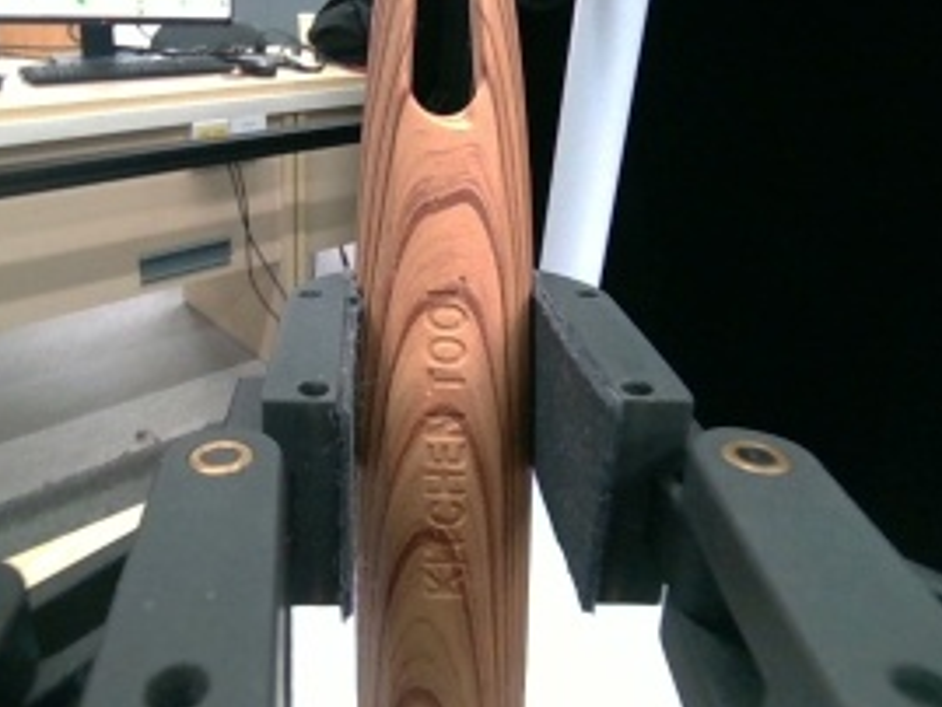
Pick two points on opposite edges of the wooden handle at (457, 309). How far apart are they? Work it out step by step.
True size ~ 2.3 cm
Edge pixels: (365, 309), (527, 309)
Size in pixels = 527 - 365 = 162 px
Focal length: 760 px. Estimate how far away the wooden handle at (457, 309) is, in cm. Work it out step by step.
Depth = focal length * true size / size in pixels = 760 * 2.3 / 162 = 10.8 cm
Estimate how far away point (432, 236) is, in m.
0.10
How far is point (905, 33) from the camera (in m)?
0.93
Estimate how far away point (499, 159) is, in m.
0.10
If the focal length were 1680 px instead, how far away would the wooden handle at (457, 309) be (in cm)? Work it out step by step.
Depth = focal length * true size / size in pixels = 1680 * 2.3 / 162 = 23.9 cm
